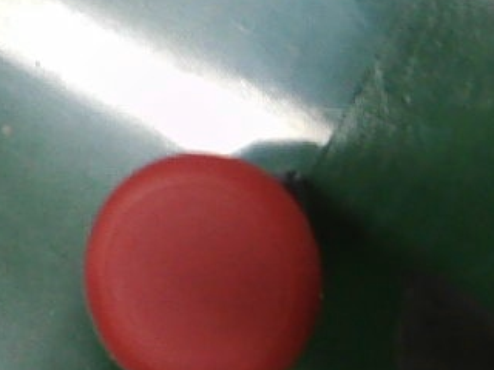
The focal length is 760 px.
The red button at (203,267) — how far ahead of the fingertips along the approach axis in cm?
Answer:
1.6 centimetres
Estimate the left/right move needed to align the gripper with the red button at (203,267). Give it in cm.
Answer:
0.4 centimetres right
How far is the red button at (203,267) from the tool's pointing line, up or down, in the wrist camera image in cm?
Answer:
0.4 centimetres up
